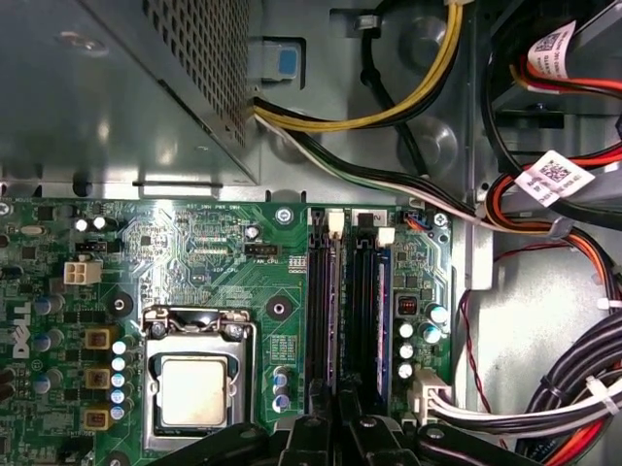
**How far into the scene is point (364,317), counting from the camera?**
Around 16.8 centimetres.

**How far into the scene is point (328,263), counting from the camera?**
Around 16.3 centimetres.

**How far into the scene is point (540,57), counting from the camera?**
Around 12.6 centimetres.

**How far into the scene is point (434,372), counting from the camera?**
Around 17.4 centimetres.

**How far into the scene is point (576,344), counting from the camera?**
Around 13.5 centimetres.

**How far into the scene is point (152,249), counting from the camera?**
Around 18.2 centimetres.

